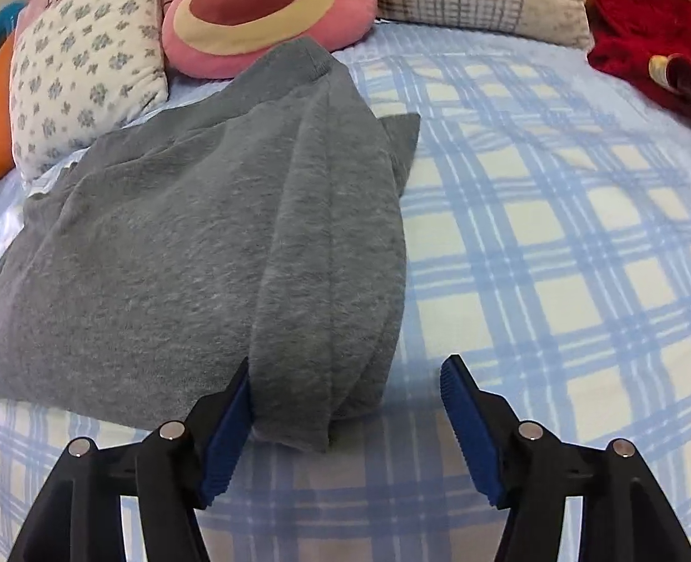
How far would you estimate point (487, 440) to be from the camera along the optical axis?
0.244 feet

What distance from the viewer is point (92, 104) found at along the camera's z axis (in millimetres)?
390

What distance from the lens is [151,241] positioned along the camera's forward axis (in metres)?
0.152

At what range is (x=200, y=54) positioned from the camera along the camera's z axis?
0.389 meters

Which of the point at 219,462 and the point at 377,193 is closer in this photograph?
the point at 219,462

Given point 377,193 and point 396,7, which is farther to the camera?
point 396,7

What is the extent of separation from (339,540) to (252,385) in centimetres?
6.5

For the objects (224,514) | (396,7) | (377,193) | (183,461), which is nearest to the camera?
(183,461)

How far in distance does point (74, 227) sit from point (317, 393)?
0.196 meters

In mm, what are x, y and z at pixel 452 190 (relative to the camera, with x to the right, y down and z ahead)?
(60, -51, 183)

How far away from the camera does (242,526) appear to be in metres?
0.100

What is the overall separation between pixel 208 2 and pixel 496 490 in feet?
1.881

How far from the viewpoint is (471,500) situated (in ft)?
0.323

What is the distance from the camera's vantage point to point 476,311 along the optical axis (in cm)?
14.0

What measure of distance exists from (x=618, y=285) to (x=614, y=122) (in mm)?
211

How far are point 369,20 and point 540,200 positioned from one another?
416 mm

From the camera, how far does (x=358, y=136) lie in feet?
0.563

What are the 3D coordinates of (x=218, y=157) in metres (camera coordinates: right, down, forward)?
(-0.083, -0.080, 0.202)

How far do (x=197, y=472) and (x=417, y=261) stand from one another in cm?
12.9

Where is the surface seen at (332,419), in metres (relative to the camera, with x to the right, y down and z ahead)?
(-0.005, 0.053, 0.124)

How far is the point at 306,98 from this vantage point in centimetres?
23.7

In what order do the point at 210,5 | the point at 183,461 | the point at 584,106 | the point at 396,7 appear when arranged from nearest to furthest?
the point at 183,461 < the point at 584,106 < the point at 210,5 < the point at 396,7

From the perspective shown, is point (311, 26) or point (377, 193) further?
point (311, 26)
